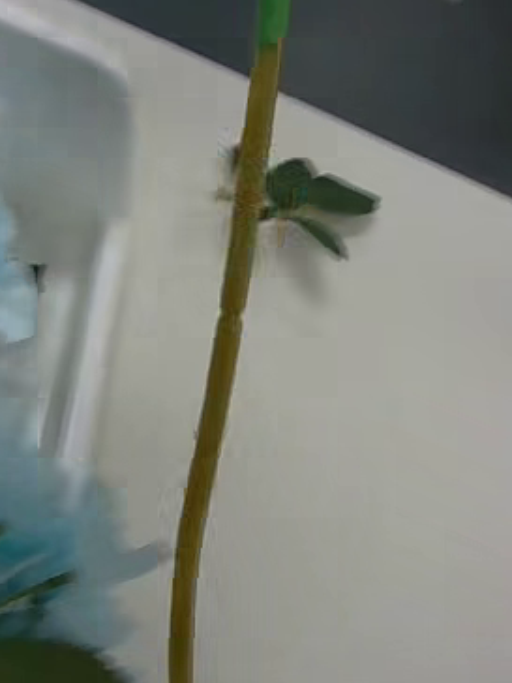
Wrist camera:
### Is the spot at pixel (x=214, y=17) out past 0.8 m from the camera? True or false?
true

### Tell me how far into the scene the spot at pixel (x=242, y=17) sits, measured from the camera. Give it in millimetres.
Looks like 1902 mm.

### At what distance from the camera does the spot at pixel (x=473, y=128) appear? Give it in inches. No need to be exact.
Somewhere near 87 in.

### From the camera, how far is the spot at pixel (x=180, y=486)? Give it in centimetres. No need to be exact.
38 cm, roughly.

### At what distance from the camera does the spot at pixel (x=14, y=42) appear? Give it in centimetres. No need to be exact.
Close to 31 cm.

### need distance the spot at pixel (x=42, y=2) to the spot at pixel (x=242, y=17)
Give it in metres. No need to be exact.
Roughly 1.53 m in a straight line.

